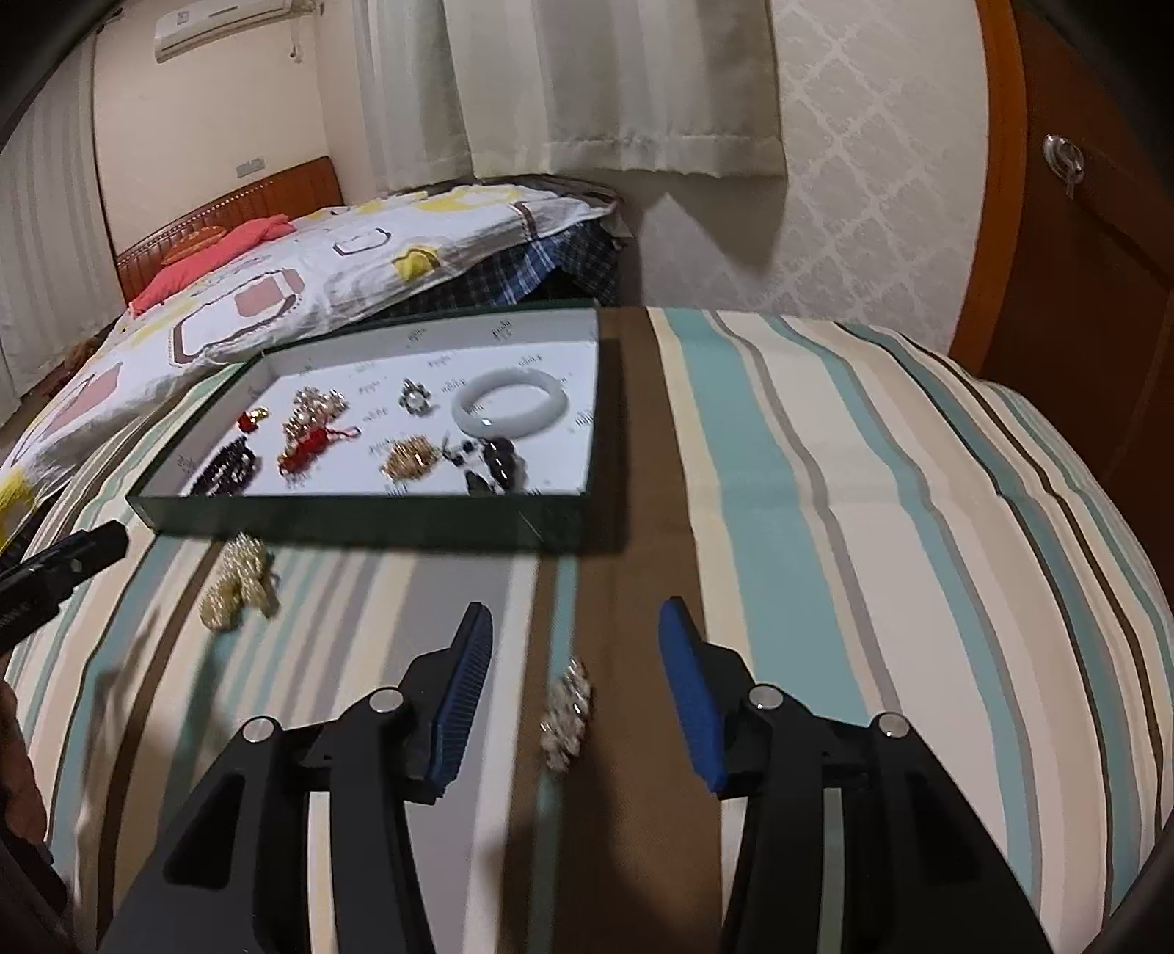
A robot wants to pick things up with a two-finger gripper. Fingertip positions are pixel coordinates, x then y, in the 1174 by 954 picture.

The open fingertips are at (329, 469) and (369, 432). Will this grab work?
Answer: No

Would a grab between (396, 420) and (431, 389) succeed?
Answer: Yes

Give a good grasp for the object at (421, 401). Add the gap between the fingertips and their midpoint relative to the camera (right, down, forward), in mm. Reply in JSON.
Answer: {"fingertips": [[388, 429], [440, 381]], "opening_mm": 58, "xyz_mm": [-104, -66, 281]}

